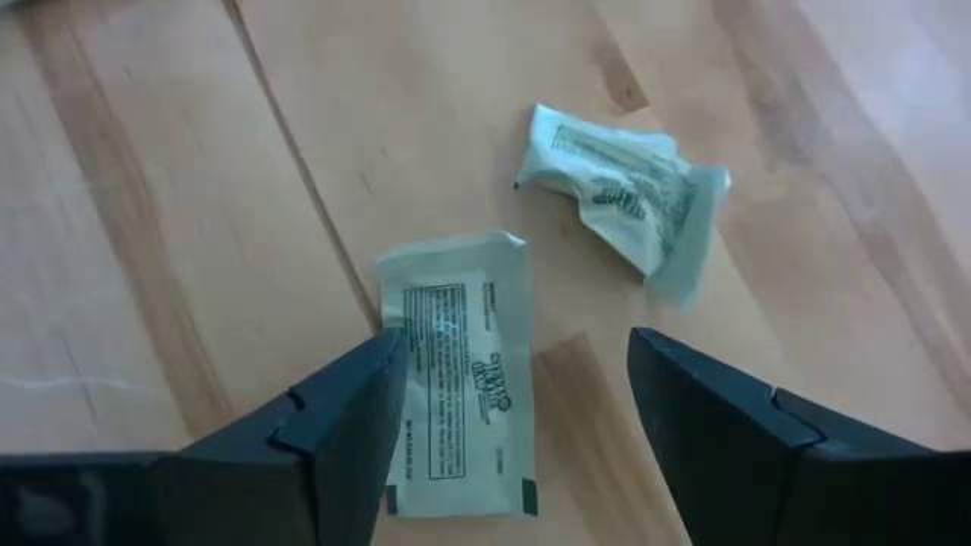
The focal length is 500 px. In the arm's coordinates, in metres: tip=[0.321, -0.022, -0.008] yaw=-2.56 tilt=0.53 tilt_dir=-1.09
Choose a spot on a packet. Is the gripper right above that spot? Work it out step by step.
Packet: pixel (457, 281)
Where the gripper would land: (528, 356)
Error right in the picture: about -0.017 m
Error up in the picture: about 0.016 m
Picture right, in the arm's axes = (cos(yaw), sin(yaw)) = (cos(-2.56), sin(-2.56)) = (-0.836, -0.549)
Picture up, in the arm's axes = (-sin(yaw), cos(yaw)) = (0.549, -0.836)
Move = error right * picture right + error up * picture up = -0.017 * (-0.836, -0.549) + 0.016 * (0.549, -0.836) = (0.023, -0.004) m
New position = tip + move = (0.321, -0.022) + (0.023, -0.004) = (0.344, -0.026) m
Length of the move = sqrt(0.023^2 + (-0.004)^2) = 0.023 m
Lined up (within 0.02 m)? 0.023 >= 0.02, so no
